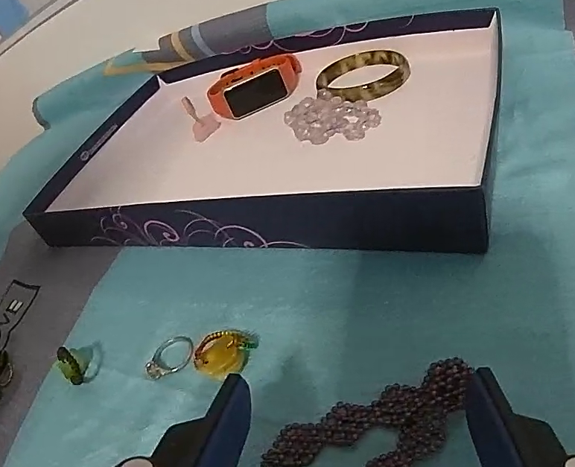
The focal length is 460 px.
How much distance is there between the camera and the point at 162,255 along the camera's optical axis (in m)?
0.235

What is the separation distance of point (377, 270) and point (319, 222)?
0.029 m

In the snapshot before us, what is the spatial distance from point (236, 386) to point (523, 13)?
334 millimetres

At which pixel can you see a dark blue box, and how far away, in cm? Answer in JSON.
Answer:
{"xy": [279, 229], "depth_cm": 18.9}

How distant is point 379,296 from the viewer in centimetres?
16.1

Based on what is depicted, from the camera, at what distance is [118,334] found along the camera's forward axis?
205 millimetres

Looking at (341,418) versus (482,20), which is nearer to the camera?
(341,418)

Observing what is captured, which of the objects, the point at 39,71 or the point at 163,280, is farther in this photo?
the point at 39,71

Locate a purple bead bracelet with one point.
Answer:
(367,438)

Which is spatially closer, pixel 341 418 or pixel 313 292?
pixel 341 418

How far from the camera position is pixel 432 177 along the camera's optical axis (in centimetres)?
19.6

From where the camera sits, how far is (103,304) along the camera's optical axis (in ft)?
0.743

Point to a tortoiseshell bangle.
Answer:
[364,74]

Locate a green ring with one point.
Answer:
[76,363]

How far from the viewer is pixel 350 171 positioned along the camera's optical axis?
220 mm

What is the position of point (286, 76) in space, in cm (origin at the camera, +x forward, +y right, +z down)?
(30.4, -0.3, -10.9)

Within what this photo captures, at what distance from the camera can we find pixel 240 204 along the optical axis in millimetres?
186

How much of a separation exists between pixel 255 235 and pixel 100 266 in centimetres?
11.3

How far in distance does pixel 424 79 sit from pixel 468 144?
7.8 cm

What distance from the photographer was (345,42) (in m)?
0.307

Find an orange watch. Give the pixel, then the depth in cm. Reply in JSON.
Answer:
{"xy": [252, 88], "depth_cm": 29.9}

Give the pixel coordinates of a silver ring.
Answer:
[167, 356]

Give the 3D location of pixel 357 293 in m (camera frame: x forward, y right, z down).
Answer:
(0.166, 0.026, 0.022)
